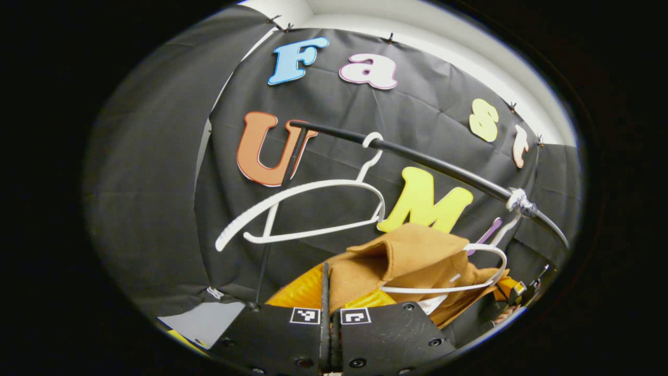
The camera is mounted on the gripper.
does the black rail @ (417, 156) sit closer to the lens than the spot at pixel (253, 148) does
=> Yep.
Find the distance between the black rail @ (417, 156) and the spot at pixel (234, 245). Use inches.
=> About 33.2 inches.
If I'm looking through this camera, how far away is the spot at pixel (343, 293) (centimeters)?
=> About 8.3 centimeters.
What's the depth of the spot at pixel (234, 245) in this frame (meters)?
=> About 0.672 meters.
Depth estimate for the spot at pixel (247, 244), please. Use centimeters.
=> About 65.4 centimeters.
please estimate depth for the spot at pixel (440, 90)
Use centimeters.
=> About 44.5 centimeters.
